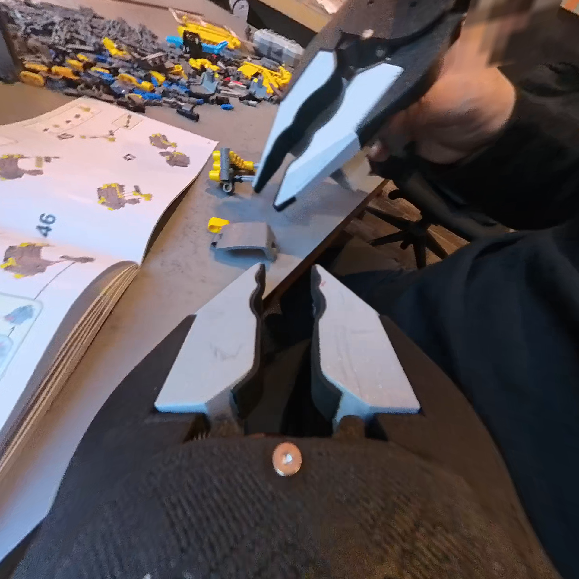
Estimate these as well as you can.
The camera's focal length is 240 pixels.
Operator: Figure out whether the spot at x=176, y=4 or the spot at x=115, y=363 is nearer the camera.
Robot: The spot at x=115, y=363.
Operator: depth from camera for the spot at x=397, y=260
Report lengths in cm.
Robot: 139.3 centimeters.
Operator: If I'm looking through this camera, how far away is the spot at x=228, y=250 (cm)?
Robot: 17.3 centimeters.
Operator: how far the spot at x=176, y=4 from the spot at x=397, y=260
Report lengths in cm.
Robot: 130.7 centimeters.
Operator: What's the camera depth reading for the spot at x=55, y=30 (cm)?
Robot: 27.5 centimeters.
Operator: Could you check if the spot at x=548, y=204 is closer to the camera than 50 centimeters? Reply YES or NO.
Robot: YES.
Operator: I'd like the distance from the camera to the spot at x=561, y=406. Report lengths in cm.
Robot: 9.1 centimeters.
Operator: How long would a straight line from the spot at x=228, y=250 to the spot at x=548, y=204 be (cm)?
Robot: 33.6 centimeters.
